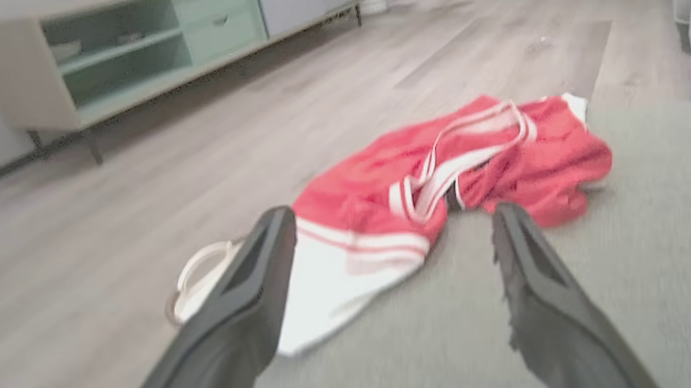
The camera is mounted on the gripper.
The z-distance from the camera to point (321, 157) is 1.50 m.
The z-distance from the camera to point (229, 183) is 1.47 m.
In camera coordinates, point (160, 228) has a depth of 1.31 m.
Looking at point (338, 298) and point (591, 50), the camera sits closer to point (338, 298).
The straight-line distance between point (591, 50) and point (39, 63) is 1.96 m.
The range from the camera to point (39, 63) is 1.65 m.
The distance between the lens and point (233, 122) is 1.95 m.
